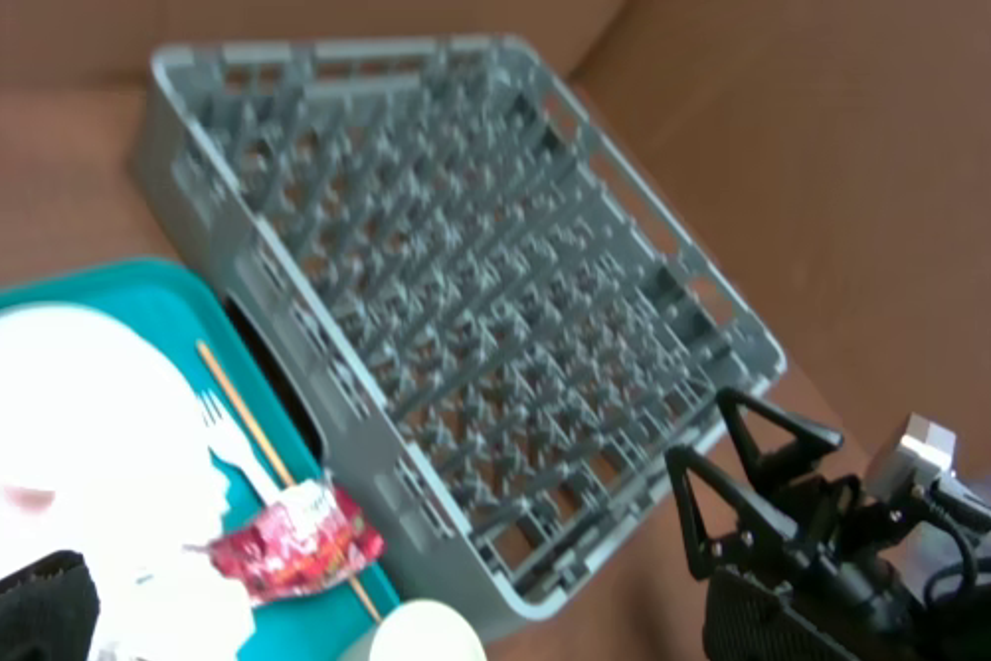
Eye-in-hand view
| gripper lateral delta to the red shiny snack wrapper | 0.06 meters to the left |
